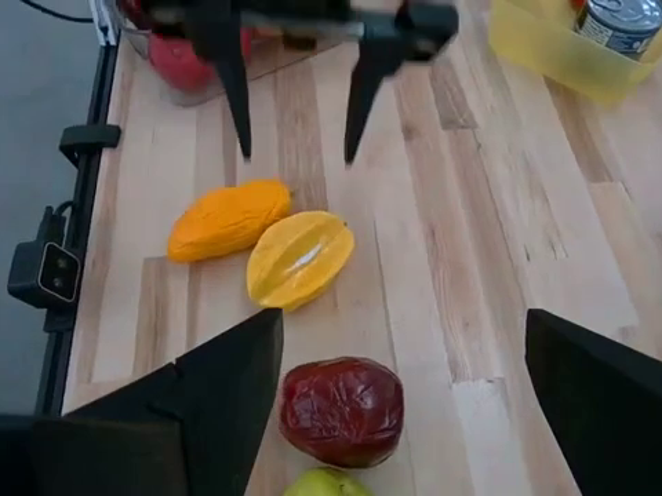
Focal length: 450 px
Find the distance between point (55, 83) and the camera.
Answer:
From the lens, point (55, 83) is about 1.72m away.
How far is point (279, 445) away from point (55, 83)?
Answer:
The straight-line distance between point (279, 445) and point (55, 83) is 1.84m.
What distance is there between point (413, 178) and point (633, 42)?
Answer:
Taking depth into account, point (413, 178) and point (633, 42) are 0.28m apart.
How far away from the viewer does point (279, 445) sit?
Answer:
The distance between the lens and point (279, 445) is 0.35m.
